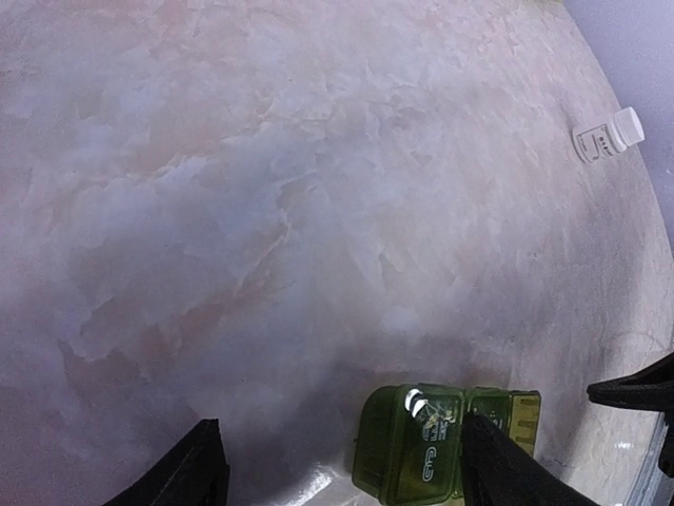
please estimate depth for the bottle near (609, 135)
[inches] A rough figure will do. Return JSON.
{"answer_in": 9}
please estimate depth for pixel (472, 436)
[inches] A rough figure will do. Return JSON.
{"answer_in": 3}
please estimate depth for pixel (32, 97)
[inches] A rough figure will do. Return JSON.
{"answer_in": 3}
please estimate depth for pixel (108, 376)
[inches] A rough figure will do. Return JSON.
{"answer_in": 3}
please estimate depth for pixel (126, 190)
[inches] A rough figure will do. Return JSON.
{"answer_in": 4}
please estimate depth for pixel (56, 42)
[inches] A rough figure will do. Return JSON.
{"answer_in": 3}
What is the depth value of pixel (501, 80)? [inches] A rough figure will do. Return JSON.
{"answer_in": 8}
